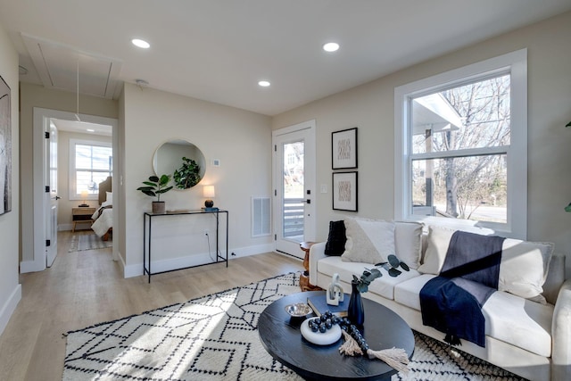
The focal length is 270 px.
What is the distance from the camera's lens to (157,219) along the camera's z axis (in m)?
3.75

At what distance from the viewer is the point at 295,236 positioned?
15.2ft

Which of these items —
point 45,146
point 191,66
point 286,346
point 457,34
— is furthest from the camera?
point 45,146

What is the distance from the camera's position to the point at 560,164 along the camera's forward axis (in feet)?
6.82

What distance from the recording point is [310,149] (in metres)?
4.21

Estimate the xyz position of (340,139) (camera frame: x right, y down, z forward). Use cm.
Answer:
(76, -70, 373)

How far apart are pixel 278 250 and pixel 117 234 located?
2.60 metres

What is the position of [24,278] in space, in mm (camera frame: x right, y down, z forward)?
(-3285, 1112, 3406)

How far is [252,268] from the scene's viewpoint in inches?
156

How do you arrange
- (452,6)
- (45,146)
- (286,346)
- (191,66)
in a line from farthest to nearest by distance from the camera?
(45,146), (191,66), (452,6), (286,346)

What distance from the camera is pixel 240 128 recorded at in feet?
15.0

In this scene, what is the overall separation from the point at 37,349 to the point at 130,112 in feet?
8.72

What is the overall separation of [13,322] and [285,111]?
4.16 meters

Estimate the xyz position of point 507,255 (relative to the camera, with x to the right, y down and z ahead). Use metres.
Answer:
(1.65, 0.49, 2.02)

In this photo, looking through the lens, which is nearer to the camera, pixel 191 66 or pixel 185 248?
pixel 191 66

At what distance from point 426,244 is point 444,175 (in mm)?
769

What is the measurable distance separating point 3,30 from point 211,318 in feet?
9.89

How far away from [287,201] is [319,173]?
0.90 m

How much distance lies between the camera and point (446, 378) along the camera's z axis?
1714 mm

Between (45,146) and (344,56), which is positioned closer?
(344,56)

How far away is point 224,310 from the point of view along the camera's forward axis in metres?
2.59

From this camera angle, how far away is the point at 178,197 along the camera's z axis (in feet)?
12.9

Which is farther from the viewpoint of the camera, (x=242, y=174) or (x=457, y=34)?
(x=242, y=174)
